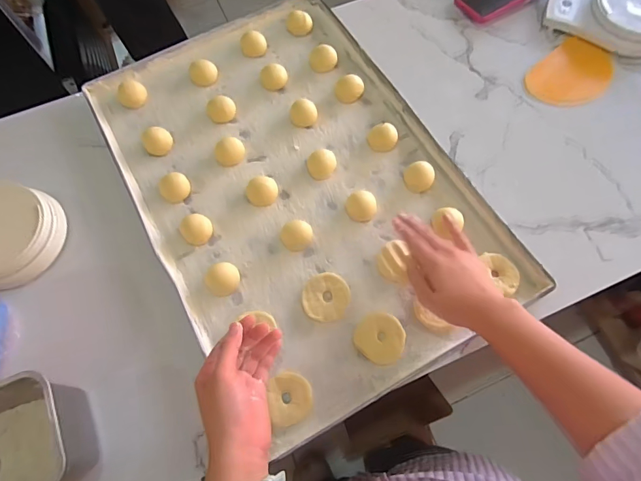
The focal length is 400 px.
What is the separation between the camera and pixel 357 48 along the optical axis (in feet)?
2.119

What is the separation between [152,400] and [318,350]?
20.3cm

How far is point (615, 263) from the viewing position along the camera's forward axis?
1.658ft

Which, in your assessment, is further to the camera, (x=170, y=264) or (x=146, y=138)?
(x=146, y=138)

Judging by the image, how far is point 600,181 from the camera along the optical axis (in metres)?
0.548

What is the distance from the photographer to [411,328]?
481 mm

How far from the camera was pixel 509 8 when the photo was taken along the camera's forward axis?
27.20 inches

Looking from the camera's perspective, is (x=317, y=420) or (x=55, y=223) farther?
(x=55, y=223)

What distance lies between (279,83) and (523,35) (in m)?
0.415

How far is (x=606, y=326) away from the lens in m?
1.144

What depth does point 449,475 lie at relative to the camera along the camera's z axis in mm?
436

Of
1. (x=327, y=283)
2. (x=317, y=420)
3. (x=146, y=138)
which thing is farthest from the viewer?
(x=146, y=138)

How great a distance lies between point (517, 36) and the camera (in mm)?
669

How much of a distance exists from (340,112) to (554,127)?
31.7cm

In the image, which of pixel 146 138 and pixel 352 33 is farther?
pixel 352 33

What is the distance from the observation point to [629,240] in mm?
508

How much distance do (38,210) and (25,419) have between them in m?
0.253

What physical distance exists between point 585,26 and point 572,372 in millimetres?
579

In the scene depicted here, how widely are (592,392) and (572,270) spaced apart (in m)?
0.213

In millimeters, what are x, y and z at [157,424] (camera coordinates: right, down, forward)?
(-189, 214, 456)

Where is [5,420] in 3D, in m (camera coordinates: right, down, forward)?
(-0.345, 0.198, 0.434)

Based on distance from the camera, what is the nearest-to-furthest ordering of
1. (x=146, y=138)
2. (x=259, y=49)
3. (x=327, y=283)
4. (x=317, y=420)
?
1. (x=317, y=420)
2. (x=327, y=283)
3. (x=146, y=138)
4. (x=259, y=49)

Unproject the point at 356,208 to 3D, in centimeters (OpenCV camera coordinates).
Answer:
(4.9, -4.2, 53.3)
